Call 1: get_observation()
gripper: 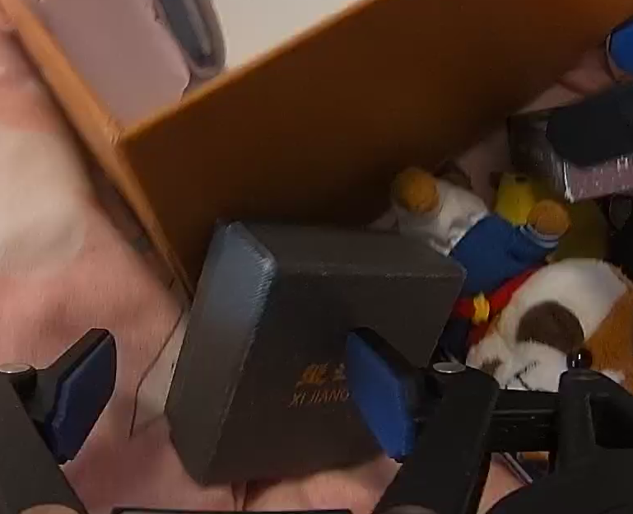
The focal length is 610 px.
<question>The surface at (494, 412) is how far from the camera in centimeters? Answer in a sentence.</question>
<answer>The surface at (494, 412) appears at a camera distance of 9.4 centimeters.</answer>
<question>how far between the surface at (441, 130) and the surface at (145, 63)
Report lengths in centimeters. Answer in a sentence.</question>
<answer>The distance separating the surface at (441, 130) and the surface at (145, 63) is roughly 11.7 centimeters.</answer>
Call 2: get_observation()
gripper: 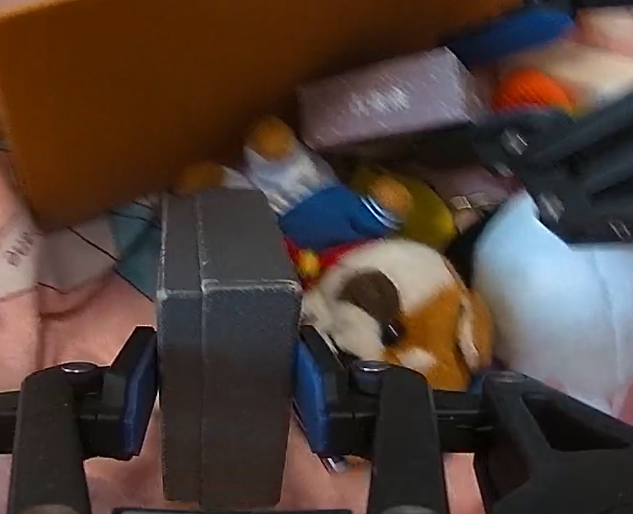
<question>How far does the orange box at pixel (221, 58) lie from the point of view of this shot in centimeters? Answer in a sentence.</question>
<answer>The z-distance from the camera to the orange box at pixel (221, 58) is 17.7 centimeters.</answer>
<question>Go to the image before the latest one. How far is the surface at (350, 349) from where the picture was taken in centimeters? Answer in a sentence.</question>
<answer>The photo places the surface at (350, 349) at a depth of 13.7 centimeters.</answer>
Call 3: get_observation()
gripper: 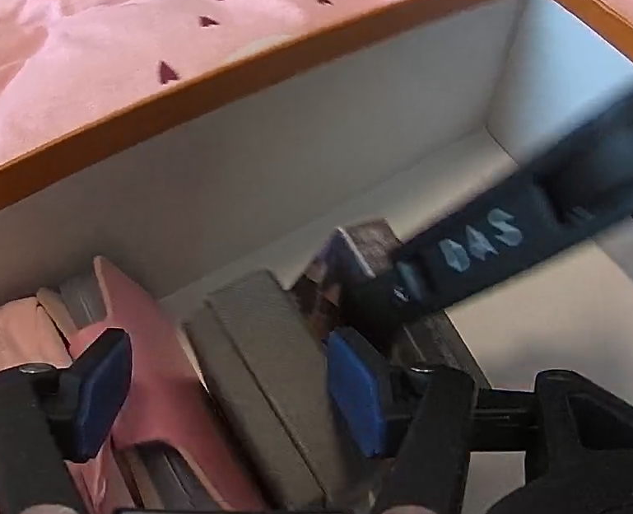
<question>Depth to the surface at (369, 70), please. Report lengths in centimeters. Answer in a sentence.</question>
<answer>The distance between the camera and the surface at (369, 70) comes out to 23.8 centimeters.</answer>
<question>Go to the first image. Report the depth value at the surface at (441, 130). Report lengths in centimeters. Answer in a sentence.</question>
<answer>The surface at (441, 130) appears at a camera distance of 22.3 centimeters.</answer>
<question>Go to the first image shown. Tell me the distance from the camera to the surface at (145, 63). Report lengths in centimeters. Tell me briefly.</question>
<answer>The surface at (145, 63) is at a depth of 22.6 centimeters.</answer>
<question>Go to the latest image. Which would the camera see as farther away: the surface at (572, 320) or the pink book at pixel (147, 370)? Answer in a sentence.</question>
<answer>Between the surface at (572, 320) and the pink book at pixel (147, 370), the object deeper in the scene is the surface at (572, 320).</answer>
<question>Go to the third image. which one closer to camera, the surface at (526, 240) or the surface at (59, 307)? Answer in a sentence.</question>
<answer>The surface at (526, 240) and the surface at (59, 307) differ in depth, and the closer of them is the surface at (526, 240).</answer>
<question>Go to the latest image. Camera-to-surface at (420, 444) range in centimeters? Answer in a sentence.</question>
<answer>The surface at (420, 444) lies at roughly 8.4 centimeters from the camera.</answer>
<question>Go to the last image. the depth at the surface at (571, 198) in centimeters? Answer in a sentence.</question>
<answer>From the look of it, the surface at (571, 198) is 9.5 centimeters from the camera.</answer>
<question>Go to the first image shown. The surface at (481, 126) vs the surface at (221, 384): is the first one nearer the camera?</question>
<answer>No</answer>
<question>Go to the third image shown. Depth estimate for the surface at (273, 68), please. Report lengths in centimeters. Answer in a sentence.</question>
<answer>From where the picture was taken, the surface at (273, 68) is about 20.4 centimeters away.</answer>
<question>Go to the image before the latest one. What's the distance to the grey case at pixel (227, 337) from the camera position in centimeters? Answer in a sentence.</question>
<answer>From the look of it, the grey case at pixel (227, 337) is 12.8 centimeters from the camera.</answer>
